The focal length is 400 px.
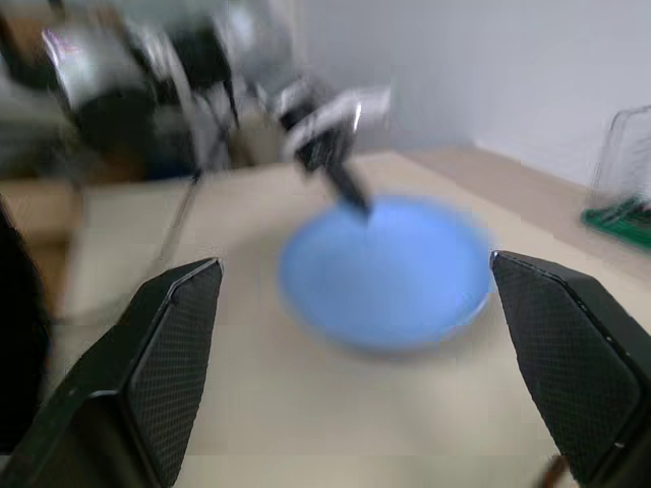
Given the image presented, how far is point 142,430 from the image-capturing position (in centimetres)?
6.0

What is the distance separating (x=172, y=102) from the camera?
0.329 metres

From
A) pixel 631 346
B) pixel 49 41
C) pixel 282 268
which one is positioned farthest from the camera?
pixel 282 268

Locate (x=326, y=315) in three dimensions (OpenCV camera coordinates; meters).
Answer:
(0.005, 0.061, 0.343)

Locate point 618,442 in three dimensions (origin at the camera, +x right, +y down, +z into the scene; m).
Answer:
(0.045, 0.030, 0.060)

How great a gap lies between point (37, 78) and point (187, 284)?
31.4 cm

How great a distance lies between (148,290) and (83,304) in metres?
0.402

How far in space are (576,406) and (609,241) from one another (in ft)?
1.845

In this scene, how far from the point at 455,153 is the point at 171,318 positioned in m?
0.836

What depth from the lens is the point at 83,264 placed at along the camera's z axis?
46.8cm

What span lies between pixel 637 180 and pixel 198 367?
0.703 metres

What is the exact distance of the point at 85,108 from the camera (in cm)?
29.0

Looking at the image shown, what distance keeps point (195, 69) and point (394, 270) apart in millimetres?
255

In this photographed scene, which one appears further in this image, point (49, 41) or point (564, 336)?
point (49, 41)

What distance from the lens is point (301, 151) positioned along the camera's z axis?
1.257 ft

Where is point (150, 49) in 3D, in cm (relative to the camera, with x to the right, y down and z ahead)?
(-13.5, -15.5, 31.6)

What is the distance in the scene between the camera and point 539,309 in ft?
0.266

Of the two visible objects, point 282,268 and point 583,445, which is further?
point 282,268

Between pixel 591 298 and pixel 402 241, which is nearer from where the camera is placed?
pixel 591 298

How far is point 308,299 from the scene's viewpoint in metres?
0.361

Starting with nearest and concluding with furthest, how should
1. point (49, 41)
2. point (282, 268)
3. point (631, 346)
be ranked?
point (631, 346)
point (49, 41)
point (282, 268)

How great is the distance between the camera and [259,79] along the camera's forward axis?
0.368 metres

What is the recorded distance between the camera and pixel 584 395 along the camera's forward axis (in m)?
0.067
